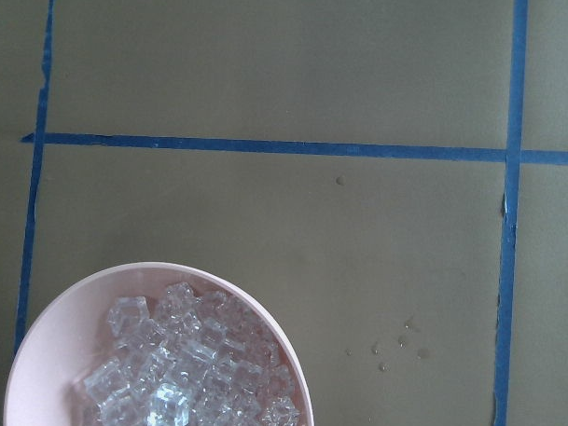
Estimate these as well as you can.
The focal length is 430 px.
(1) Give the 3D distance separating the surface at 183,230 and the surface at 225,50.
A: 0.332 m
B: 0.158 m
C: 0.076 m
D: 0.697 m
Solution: B
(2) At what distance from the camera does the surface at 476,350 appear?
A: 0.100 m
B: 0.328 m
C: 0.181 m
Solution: B
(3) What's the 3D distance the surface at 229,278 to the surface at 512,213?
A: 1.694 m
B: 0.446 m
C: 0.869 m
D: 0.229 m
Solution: D
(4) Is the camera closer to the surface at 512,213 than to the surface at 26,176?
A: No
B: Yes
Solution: B
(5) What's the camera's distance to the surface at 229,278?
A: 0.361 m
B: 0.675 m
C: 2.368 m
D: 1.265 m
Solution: A
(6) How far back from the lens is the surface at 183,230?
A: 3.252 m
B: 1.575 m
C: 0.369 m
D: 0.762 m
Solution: C
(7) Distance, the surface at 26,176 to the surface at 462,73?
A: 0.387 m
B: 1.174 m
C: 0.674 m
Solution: A
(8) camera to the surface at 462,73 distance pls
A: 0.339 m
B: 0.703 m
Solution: A
